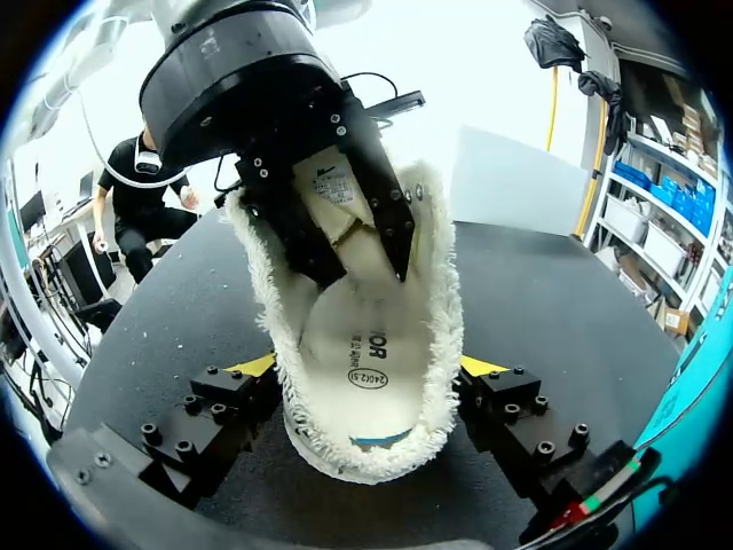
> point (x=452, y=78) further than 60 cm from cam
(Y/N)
Y
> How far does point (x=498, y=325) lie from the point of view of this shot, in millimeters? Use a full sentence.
Point (x=498, y=325) lies at roughly 160 mm from the camera.
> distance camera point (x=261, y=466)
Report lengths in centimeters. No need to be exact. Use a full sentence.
In camera coordinates, point (x=261, y=466) has a depth of 8 cm.
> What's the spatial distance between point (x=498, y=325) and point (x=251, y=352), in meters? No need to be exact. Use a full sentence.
The distance from point (x=498, y=325) to point (x=251, y=352) is 0.17 m.
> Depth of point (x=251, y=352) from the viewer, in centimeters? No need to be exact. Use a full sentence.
Point (x=251, y=352) has a depth from the camera of 13 cm.
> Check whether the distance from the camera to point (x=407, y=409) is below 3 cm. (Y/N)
N
